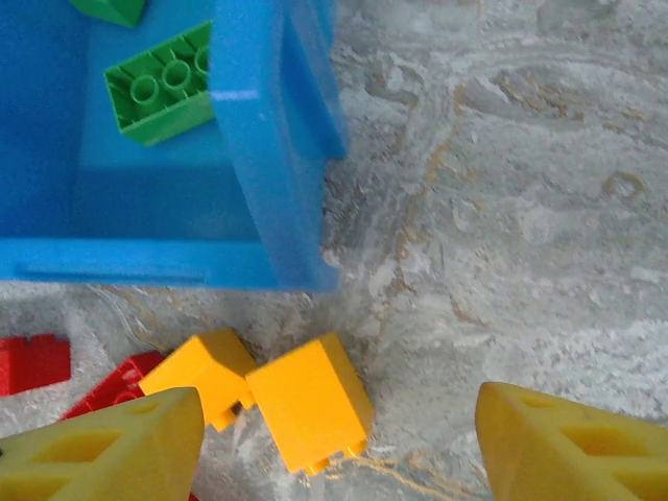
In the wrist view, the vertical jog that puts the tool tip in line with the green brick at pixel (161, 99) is 2.2 inches up.
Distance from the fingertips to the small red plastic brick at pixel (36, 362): 6.4 inches.
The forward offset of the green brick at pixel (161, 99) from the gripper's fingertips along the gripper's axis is 4.7 inches.
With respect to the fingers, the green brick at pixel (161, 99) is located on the left.
